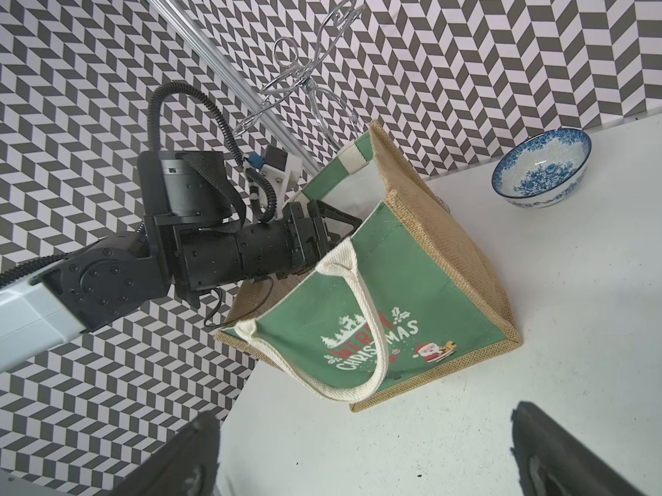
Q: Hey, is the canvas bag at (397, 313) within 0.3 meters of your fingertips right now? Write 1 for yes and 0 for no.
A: 1
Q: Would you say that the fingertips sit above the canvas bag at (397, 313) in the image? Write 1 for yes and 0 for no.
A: 0
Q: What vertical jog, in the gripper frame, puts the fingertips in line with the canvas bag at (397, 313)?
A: down by 0.088 meters
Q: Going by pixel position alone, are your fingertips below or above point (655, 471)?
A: above
